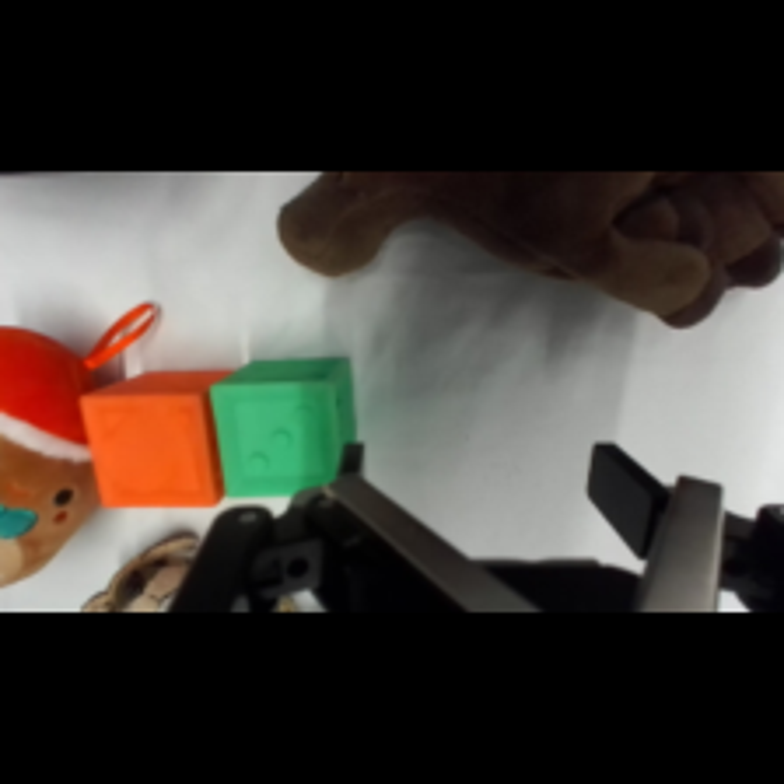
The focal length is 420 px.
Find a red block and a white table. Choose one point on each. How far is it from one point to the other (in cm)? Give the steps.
Red block: pixel (152, 442), depth: about 18.6 cm
White table: pixel (491, 369), depth: about 22.5 cm
Difference across the image: about 16.2 cm
Depth difference = 22.5 - 18.6 = 3.9 cm
Distance = sqrt(difference across the image^2 + depth difference^2) = sqrt(16.2^2 + 3.9^2) = 16.7 cm
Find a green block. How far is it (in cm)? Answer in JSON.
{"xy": [285, 425], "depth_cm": 18.6}
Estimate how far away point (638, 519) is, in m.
0.120
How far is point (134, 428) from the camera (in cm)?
18.5
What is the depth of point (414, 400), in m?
0.231
